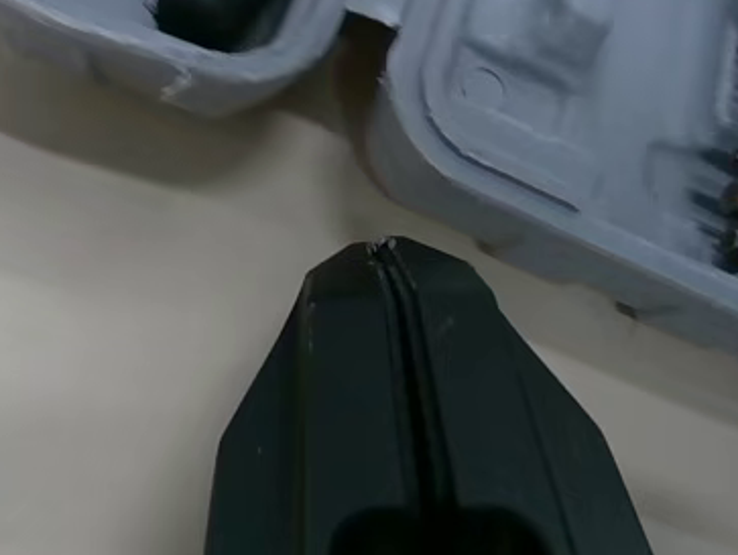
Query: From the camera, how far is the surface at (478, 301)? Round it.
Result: 0.08 m.
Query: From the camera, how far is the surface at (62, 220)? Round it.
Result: 0.11 m.
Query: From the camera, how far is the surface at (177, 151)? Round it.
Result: 0.12 m.
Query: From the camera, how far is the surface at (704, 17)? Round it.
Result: 0.15 m.
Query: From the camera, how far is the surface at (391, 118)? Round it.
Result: 0.11 m.
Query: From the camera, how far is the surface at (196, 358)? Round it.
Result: 0.11 m.
